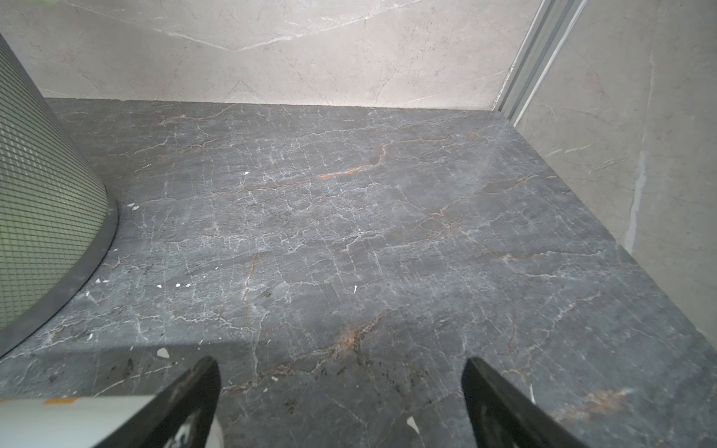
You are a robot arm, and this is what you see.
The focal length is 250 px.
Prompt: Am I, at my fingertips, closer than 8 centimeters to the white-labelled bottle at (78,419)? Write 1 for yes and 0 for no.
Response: 0

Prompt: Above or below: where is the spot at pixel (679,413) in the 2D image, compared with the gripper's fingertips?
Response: below

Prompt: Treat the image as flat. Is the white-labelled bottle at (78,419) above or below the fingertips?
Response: below

